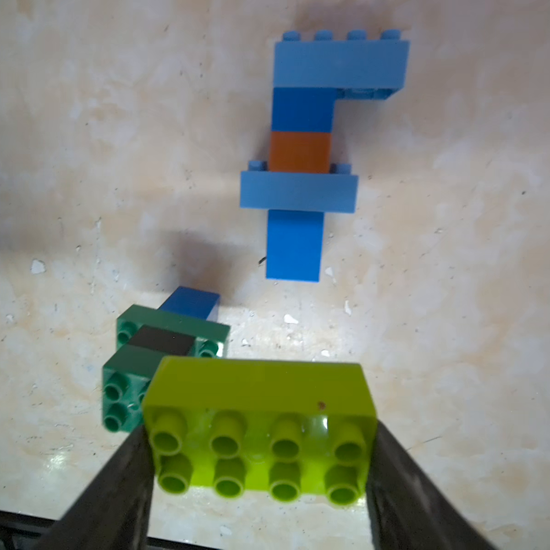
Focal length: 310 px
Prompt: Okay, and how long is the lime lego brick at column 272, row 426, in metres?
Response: 0.062

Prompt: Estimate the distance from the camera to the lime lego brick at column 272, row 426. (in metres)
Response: 0.082

